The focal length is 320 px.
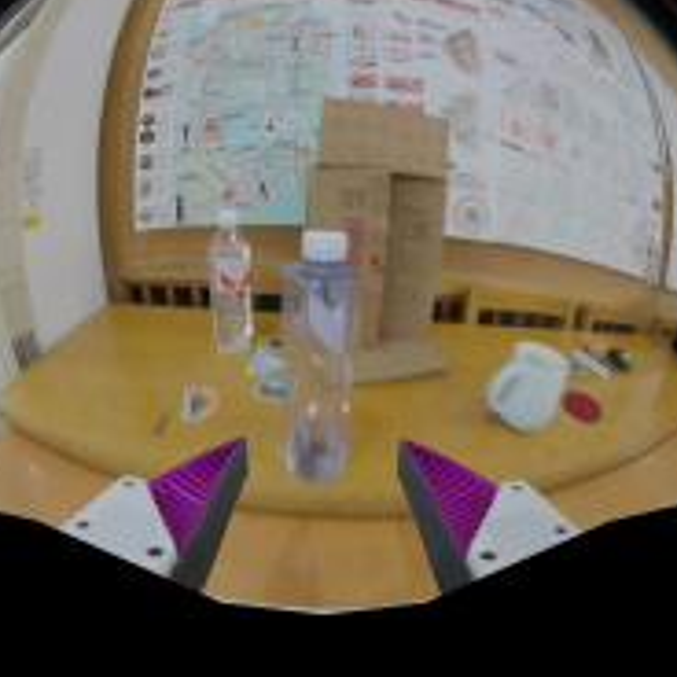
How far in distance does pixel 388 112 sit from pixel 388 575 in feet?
1.919

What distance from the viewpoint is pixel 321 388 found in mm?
263

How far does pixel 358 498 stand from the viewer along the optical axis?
0.968 ft

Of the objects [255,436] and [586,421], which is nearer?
[255,436]

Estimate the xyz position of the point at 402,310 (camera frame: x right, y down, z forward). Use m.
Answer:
(0.116, -0.049, 0.570)

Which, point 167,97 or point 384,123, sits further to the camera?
point 167,97

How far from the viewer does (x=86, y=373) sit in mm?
408

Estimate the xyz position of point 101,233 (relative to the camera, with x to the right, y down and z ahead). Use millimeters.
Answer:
(-619, -268, 637)

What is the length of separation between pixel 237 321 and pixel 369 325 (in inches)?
8.56

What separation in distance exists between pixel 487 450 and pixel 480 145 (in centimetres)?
60.8

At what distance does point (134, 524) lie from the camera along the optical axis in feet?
0.227

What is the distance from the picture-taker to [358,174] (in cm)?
41.9

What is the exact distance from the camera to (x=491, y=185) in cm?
59.7

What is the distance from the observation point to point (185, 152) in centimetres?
56.6

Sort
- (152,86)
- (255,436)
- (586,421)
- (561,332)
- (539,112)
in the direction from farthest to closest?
(561,332), (539,112), (152,86), (586,421), (255,436)

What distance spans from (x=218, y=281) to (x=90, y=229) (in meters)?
0.442

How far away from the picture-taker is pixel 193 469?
11.4 cm

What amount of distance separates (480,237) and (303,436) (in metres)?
0.593

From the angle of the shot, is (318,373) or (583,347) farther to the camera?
(583,347)

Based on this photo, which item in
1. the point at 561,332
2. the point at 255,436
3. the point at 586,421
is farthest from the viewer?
the point at 561,332

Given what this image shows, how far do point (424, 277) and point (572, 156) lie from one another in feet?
1.896

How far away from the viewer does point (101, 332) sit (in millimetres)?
537

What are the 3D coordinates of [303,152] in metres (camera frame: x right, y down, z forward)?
(-0.069, -0.383, 0.584)
